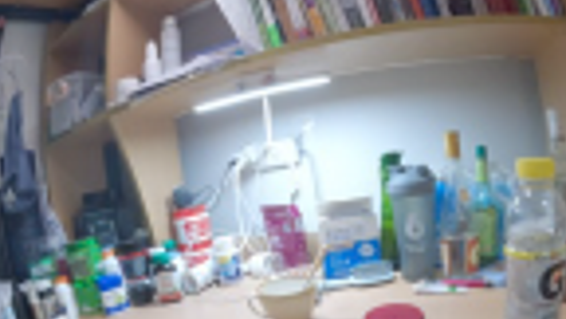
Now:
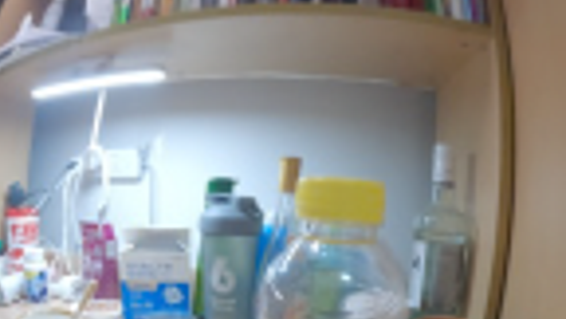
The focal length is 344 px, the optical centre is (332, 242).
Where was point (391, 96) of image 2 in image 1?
[496, 64]
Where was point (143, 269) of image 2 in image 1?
[339, 233]
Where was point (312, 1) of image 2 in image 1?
[443, 16]
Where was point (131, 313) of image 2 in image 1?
[332, 271]
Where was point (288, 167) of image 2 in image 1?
[451, 139]
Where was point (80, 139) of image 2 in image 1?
[232, 140]
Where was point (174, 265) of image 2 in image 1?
[365, 226]
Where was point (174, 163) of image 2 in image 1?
[330, 145]
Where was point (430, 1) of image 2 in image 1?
out of view
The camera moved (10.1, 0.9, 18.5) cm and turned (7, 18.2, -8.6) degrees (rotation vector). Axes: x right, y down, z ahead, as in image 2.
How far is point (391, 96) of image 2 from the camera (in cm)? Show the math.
Same point in image 1: (496, 64)
Lens distortion: too large to triangulate
Estimated depth ≈ 72.8 cm
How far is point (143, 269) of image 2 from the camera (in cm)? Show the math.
Same point in image 1: (339, 233)
Lens distortion: too large to triangulate
Estimated depth ≈ 51.3 cm
